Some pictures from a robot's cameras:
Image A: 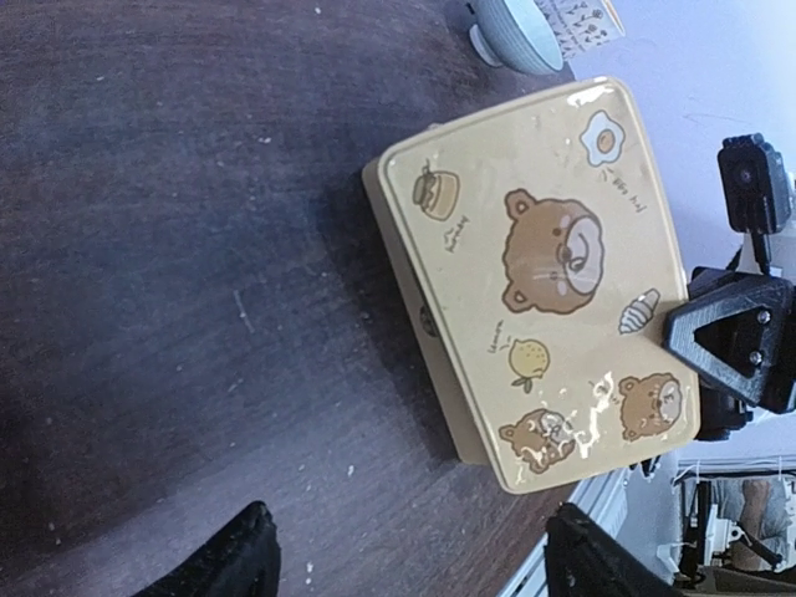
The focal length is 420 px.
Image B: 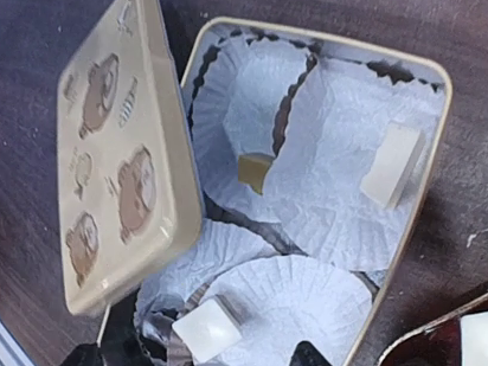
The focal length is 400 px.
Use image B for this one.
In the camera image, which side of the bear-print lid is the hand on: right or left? Right.
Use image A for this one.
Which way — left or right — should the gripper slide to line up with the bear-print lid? Right.
